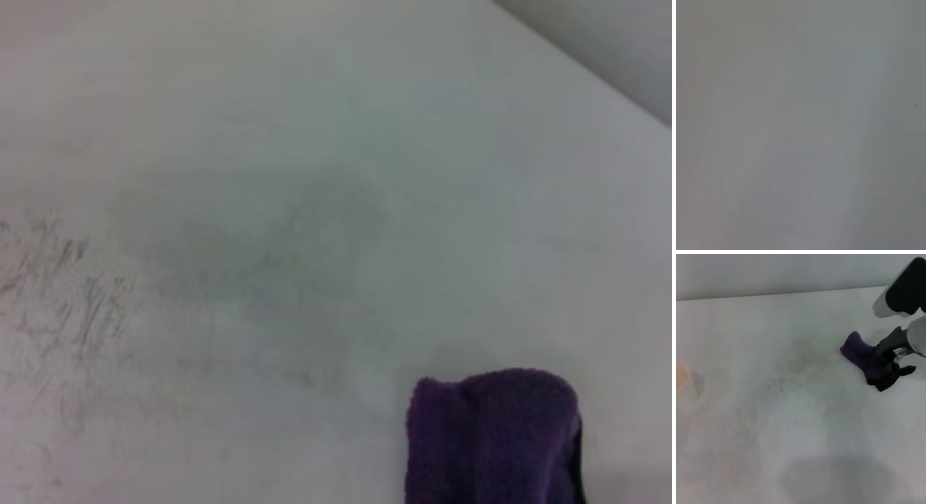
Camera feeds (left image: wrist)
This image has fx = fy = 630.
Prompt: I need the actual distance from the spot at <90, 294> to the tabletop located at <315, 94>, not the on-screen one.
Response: In the real scene, the spot at <90, 294> and the tabletop located at <315, 94> are separated by 130 mm, point to point.

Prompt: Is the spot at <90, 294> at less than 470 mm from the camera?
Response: Yes.

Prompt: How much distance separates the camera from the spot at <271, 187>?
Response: The z-distance from the camera to the spot at <271, 187> is 264 mm.

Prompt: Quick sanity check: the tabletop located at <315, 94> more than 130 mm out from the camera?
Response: Yes.

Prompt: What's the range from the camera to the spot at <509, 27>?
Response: The spot at <509, 27> has a depth from the camera of 327 mm.

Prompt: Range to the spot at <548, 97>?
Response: The spot at <548, 97> lies at roughly 314 mm from the camera.

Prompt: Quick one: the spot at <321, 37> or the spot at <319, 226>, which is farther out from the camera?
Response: Comparing the spot at <319, 226> with the spot at <321, 37>, the object at greater depth is the spot at <321, 37>.

